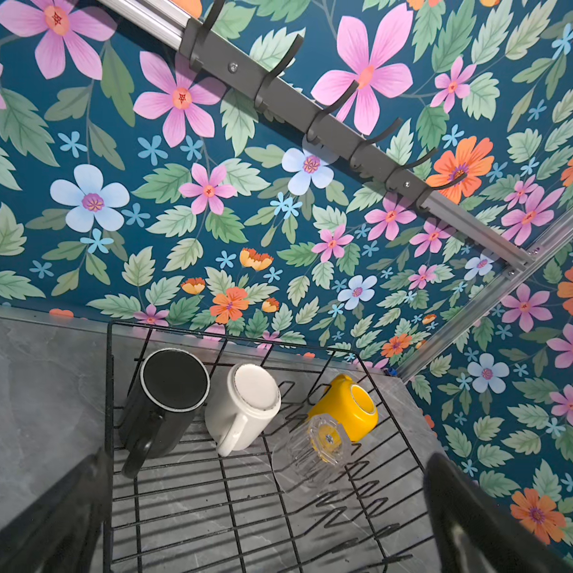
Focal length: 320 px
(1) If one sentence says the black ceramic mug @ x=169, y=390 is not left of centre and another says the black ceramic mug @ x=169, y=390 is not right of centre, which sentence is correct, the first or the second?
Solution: the second
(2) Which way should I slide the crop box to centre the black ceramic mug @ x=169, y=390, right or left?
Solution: left
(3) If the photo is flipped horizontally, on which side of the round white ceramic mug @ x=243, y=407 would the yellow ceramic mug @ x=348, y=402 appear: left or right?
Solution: left
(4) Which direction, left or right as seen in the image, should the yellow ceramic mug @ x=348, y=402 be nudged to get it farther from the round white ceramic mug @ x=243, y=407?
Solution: right
